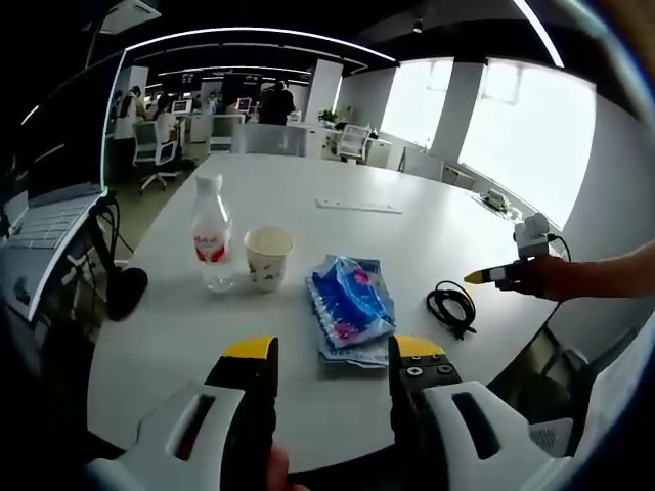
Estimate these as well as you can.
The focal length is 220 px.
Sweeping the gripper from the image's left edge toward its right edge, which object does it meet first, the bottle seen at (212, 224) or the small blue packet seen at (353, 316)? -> The bottle
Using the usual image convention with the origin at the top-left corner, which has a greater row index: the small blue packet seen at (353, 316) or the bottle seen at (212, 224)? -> The small blue packet
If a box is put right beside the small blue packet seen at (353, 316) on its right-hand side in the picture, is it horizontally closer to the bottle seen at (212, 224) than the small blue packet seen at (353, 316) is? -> No
